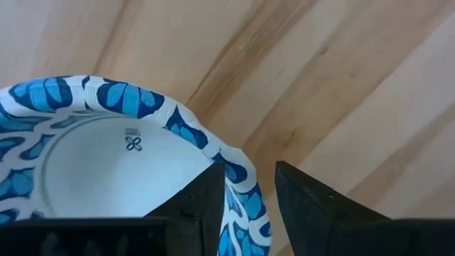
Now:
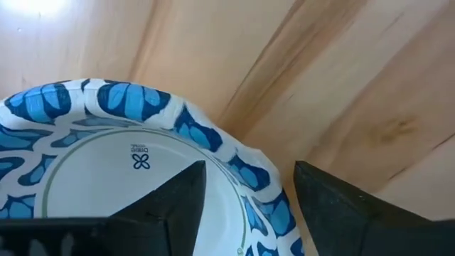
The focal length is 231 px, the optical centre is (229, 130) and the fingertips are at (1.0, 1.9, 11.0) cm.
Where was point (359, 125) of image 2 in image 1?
[270, 134]
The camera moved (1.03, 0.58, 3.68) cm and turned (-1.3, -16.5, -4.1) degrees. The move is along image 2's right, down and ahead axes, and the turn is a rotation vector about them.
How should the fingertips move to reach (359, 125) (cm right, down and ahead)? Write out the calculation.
In image 1: (270, 134)
Lens distortion: small, but the shift is too small to rely on once the turn is undone
Depth ≈ 10.2 cm
Right of the camera = (x − centre x) × depth / focal length = (359 − 229) × 10.2 / 231 = 5.7 cm
Down from the camera = (y − centre y) × depth / focal length = (125 − 130) × 10.2 / 231 = -0.2 cm
From the fingertips = (right, down, depth) − fingertips = (5.7, -0.2, 10.2) − (1.0, 1.9, 11.0) = (4.7, -2.1, -0.8) cm
Would closing now pinch that exact spot? no
